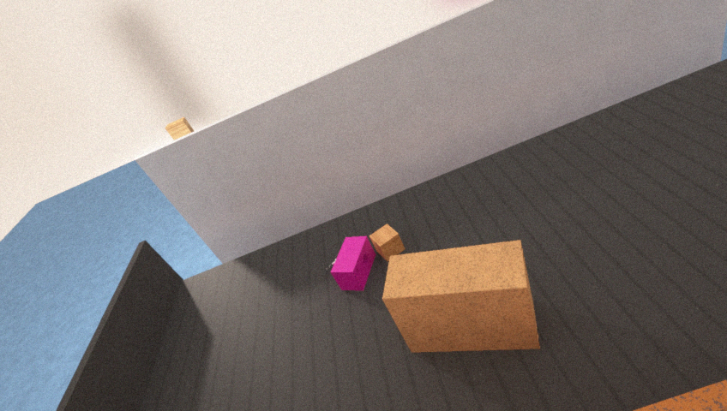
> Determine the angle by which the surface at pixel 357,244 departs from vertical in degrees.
90
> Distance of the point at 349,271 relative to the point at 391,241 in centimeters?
12.2
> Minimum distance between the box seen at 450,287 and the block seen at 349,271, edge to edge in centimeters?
14.1
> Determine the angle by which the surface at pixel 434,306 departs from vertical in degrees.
0
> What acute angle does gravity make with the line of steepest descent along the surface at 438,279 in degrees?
90
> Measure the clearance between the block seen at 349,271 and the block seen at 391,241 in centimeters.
0.7
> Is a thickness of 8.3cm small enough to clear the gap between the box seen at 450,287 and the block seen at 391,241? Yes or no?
Yes
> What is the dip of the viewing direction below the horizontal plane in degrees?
34
